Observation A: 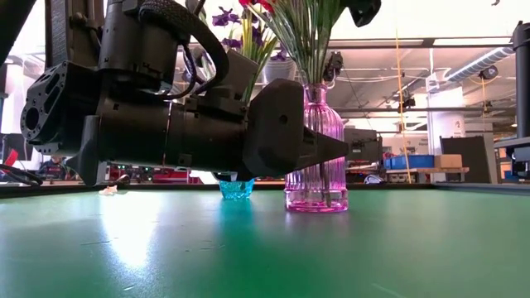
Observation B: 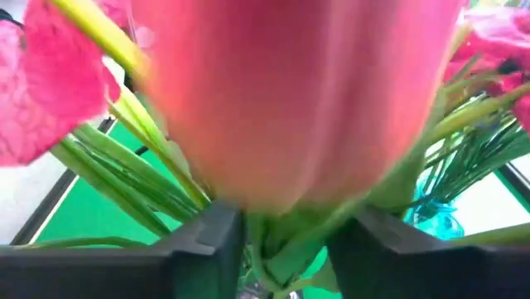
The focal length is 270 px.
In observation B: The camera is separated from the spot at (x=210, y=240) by 6 centimetres.
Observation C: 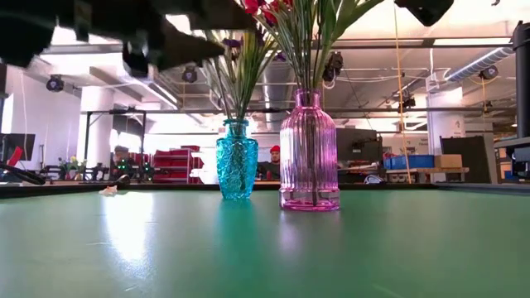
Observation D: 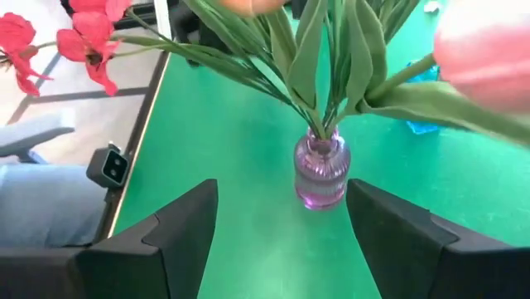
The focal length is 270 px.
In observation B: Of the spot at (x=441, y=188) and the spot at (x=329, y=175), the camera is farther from the spot at (x=441, y=188).
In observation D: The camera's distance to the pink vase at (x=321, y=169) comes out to 27 centimetres.
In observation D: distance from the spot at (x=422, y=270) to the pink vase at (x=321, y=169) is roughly 21 centimetres
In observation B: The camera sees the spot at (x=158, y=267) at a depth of 3 centimetres.
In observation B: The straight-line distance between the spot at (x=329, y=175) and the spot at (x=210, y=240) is 4 centimetres.
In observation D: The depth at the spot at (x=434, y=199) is 33 centimetres.
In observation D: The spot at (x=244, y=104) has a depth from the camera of 46 centimetres.
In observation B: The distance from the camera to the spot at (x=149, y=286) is 3 centimetres.
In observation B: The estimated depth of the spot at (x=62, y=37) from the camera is 7 centimetres.
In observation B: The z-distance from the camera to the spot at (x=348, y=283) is 8 centimetres.
